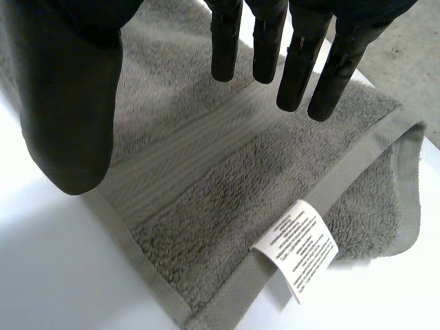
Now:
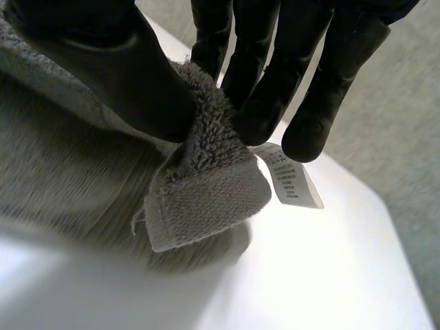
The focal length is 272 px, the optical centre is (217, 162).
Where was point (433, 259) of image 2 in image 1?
out of view
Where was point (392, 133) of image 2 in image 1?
out of view
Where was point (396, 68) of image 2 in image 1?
out of view
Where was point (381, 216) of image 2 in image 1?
out of view
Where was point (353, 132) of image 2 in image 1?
out of view
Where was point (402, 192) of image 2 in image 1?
out of view
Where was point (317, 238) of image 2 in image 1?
out of view
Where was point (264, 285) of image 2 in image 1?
[409, 303]
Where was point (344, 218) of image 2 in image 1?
out of view
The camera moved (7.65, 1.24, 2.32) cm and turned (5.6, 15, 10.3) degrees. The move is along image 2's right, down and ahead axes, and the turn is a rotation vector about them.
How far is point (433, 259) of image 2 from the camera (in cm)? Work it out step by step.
Same point in image 1: out of view, so can't triangulate
Depth ≈ 65.4 cm
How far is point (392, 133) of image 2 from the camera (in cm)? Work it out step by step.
Same point in image 1: out of view, so can't triangulate
Depth ≈ 60.2 cm
